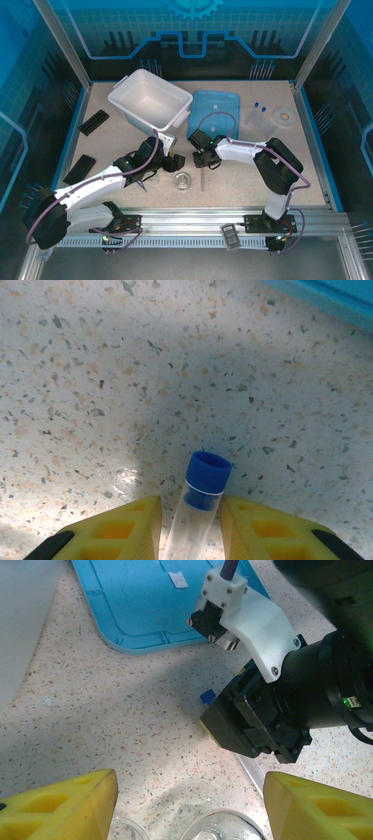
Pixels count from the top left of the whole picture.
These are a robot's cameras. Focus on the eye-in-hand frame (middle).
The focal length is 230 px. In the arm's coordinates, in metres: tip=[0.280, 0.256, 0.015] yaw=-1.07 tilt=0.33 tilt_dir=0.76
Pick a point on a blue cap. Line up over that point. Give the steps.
Blue cap: at (205, 481)
Going straight down, the gripper lands at: (190, 507)
Error right in the image ≈ 0.006 m
Error up in the image ≈ 0.015 m
Image right, in the arm's axes = (cos(yaw), sin(yaw)) = (cos(-1.07), sin(-1.07)) = (0.480, -0.877)
Image up, in the arm's axes = (-sin(yaw), cos(yaw)) = (0.877, 0.480)
Move = error right × image right + error up × image up = 0.006 × (0.480, -0.877) + 0.015 × (0.877, 0.480) = (0.016, 0.002) m
Target = tip + move = (0.280, 0.256) + (0.016, 0.002) = (0.296, 0.258) m
Distance to move = √(0.016² + 0.002²) = 0.016 m
Lined up before moving (within 0.02 m)? 0.016 < 0.02, so yes
